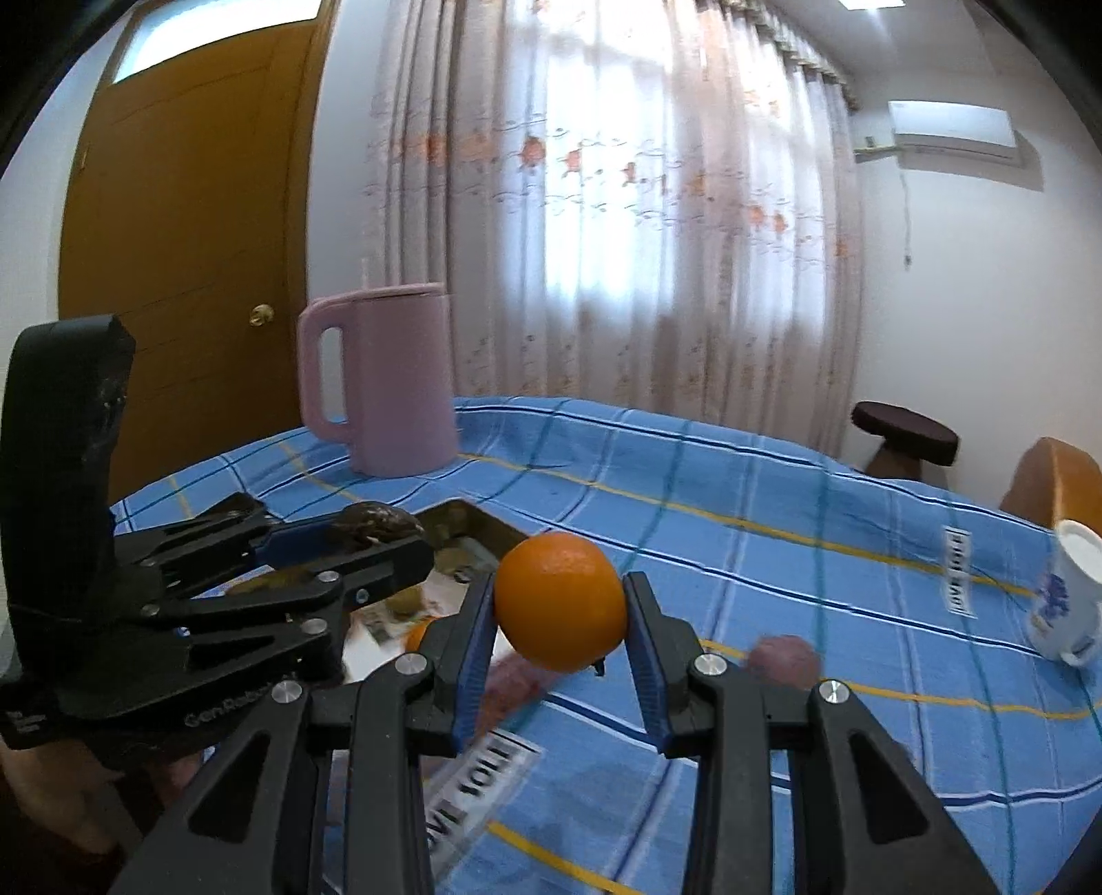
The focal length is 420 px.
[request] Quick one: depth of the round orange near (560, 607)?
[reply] 3.9 inches.
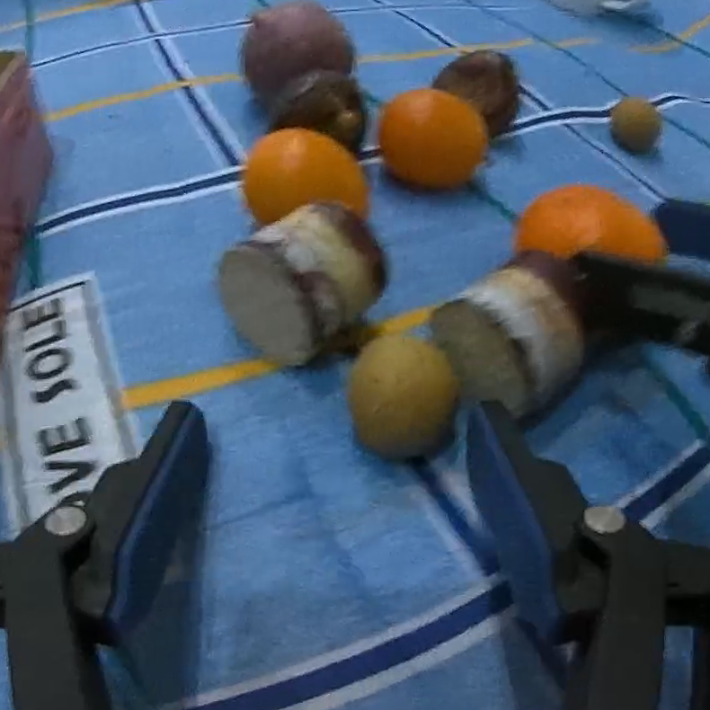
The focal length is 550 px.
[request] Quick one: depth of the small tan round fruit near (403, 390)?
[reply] 4.4 inches.
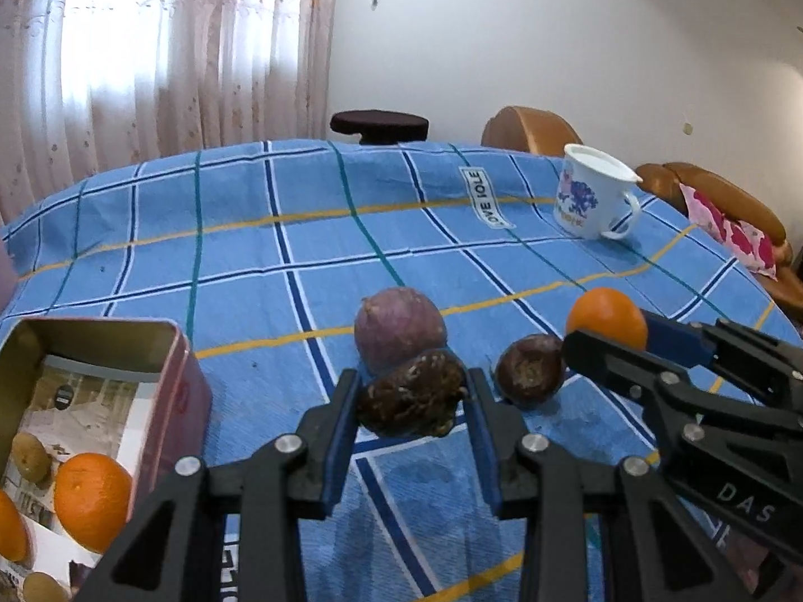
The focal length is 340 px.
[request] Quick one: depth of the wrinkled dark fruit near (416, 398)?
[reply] 3.8 inches.
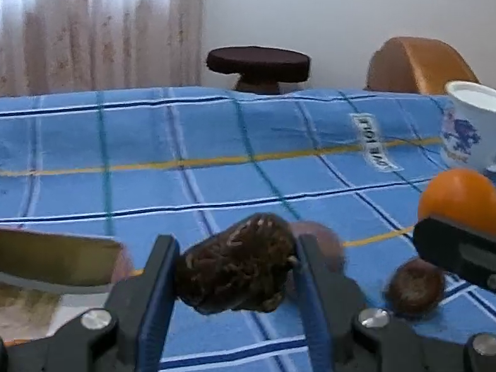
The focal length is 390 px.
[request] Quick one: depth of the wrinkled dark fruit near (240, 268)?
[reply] 3.8 inches.
